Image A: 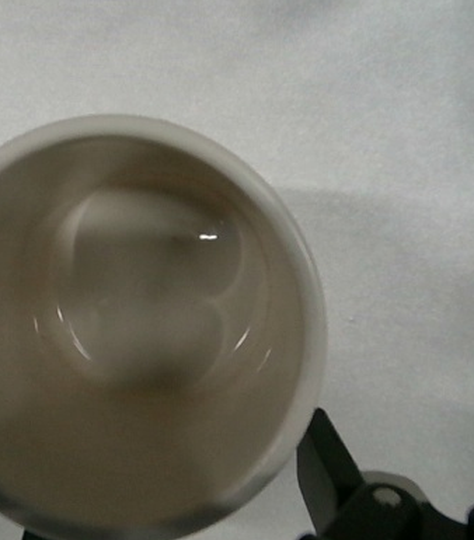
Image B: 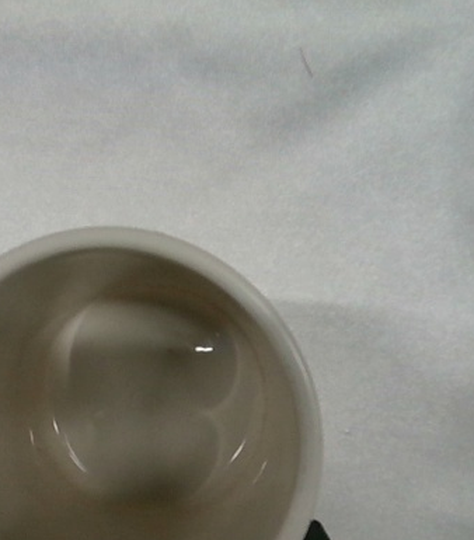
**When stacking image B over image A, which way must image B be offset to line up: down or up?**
up

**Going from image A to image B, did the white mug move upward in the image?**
no

